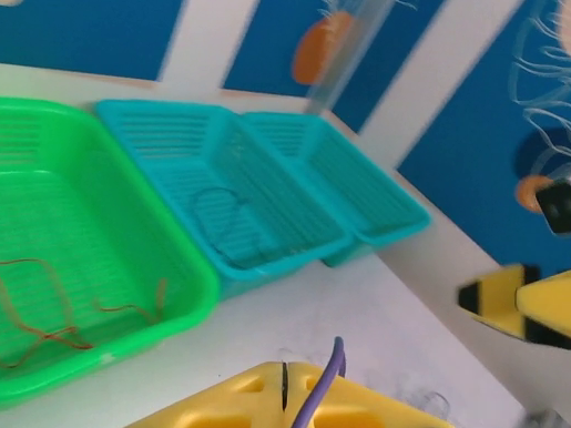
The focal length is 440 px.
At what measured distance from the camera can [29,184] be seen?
1.839 ft

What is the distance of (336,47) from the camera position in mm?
904

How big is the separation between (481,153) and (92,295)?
2.184 feet

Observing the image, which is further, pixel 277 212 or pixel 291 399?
pixel 277 212

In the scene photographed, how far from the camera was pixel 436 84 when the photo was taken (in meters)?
0.818

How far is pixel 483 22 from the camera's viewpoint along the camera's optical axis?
754 millimetres

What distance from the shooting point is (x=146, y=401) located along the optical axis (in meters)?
0.426

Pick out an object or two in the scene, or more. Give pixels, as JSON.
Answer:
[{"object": "purplish strand", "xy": [304, 414]}]

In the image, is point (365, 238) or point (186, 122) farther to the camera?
point (186, 122)

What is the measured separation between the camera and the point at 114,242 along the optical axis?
541 mm

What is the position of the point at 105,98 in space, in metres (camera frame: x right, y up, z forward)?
(-0.268, 0.172, 0.646)

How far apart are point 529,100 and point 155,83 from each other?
60.5 cm

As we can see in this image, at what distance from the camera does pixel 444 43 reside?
0.802 metres

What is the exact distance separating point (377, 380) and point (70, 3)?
2.052 ft

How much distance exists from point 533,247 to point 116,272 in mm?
657

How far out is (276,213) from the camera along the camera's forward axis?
71.9 cm

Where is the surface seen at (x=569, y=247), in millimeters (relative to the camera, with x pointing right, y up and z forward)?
(456, -54, 700)

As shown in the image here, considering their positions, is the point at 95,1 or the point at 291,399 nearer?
the point at 291,399
